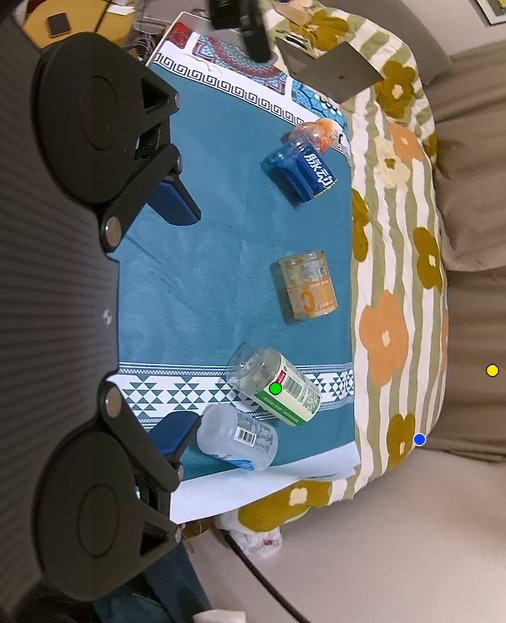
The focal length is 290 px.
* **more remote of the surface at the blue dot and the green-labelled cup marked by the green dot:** the surface at the blue dot
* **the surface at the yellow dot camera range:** 967 mm
